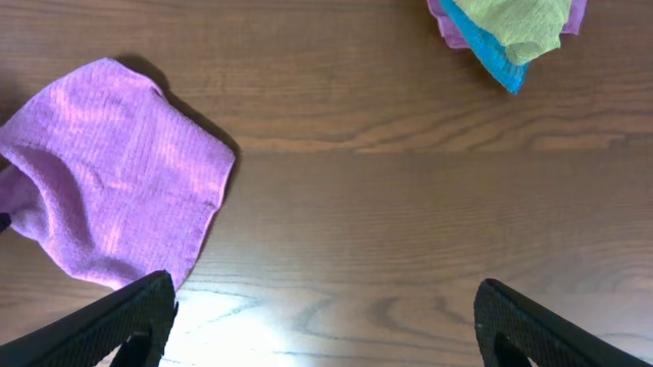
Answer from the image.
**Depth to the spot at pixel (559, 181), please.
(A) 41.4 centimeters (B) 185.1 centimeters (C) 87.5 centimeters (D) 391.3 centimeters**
A

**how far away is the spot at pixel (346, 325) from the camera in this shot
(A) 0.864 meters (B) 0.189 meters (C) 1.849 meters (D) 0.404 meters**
D

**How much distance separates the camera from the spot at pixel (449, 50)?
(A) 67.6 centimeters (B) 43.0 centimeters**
B

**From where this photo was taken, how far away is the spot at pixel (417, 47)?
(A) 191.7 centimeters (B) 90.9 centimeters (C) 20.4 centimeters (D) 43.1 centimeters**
D

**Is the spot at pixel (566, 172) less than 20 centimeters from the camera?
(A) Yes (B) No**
B

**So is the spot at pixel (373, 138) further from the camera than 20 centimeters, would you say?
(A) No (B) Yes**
B

